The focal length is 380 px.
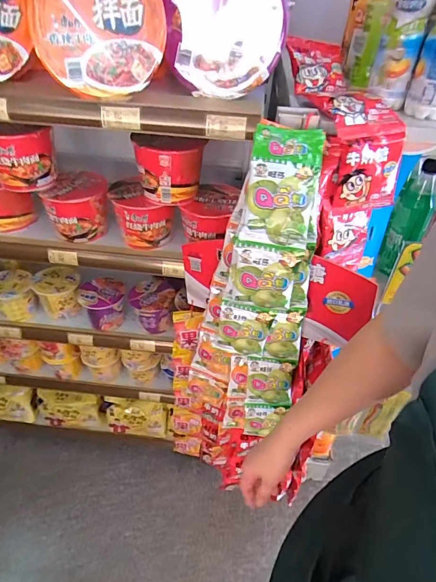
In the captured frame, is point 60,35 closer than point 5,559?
Yes

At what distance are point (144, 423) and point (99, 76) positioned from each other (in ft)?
3.30

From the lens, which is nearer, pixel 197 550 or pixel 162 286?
pixel 162 286

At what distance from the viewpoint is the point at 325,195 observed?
577mm

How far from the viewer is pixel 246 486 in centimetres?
55.4

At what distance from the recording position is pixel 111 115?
1.892 feet

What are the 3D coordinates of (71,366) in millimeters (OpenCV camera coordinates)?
(-410, 211, 1060)

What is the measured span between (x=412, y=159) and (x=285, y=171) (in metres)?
0.24

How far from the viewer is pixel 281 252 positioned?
51.2 cm

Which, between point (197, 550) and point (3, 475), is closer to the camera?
point (197, 550)

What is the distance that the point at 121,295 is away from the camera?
0.89 m

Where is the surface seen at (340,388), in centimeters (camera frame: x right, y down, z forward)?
(14.3, 11.4, 44.1)

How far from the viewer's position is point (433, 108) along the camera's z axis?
1.831 feet

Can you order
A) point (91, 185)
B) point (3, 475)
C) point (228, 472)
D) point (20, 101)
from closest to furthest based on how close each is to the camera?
point (20, 101) < point (91, 185) < point (228, 472) < point (3, 475)

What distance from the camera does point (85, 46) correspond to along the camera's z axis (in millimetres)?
550

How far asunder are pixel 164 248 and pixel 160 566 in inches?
39.74

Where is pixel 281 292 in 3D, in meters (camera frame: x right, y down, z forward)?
(0.090, 0.002, 0.541)

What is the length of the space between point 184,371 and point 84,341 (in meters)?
0.26

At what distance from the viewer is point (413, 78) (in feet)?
1.83

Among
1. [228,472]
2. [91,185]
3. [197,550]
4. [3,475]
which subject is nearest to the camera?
[91,185]

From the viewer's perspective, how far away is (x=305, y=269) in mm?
571

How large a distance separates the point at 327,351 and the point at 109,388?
2.239 feet

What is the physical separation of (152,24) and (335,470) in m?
1.43
